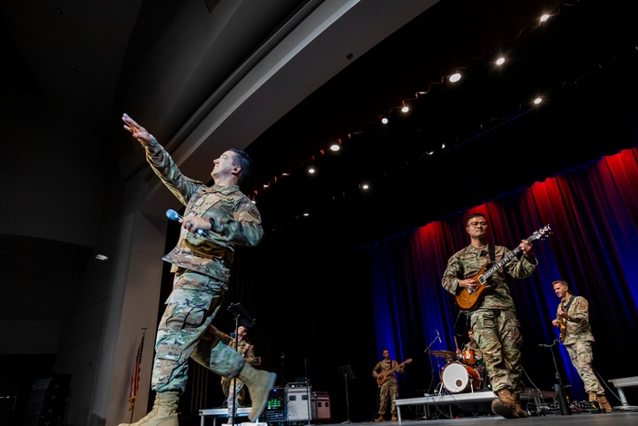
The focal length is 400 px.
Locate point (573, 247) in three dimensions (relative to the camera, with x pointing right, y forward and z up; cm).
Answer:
(549, 857, -76)

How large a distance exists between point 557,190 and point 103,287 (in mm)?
10325

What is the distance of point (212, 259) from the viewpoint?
2.52 m

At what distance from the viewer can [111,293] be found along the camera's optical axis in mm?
8147

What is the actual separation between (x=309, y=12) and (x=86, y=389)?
7.93m

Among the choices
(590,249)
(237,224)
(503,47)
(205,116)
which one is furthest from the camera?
(590,249)

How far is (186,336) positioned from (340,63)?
420 cm

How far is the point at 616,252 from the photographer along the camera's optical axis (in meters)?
8.00

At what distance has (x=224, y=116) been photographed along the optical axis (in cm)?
632

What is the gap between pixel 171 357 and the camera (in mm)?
2215

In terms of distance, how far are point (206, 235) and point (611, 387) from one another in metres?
8.57

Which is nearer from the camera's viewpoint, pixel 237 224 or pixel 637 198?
pixel 237 224

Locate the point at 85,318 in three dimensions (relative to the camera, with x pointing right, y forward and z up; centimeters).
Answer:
(-535, 907, -243)

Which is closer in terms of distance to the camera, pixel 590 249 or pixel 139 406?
pixel 139 406

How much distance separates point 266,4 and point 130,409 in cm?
707

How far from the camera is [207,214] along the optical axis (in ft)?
8.57

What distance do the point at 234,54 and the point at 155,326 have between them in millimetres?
5308

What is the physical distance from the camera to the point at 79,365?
8.56 meters

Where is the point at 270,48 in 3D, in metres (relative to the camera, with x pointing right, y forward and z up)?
(-0.67, 5.80, 2.26)

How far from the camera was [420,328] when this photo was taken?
10.3m

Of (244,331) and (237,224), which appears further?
(244,331)

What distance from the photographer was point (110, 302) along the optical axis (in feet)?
26.5

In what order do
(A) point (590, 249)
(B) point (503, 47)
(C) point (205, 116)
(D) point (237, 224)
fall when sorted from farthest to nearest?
(A) point (590, 249) → (C) point (205, 116) → (B) point (503, 47) → (D) point (237, 224)
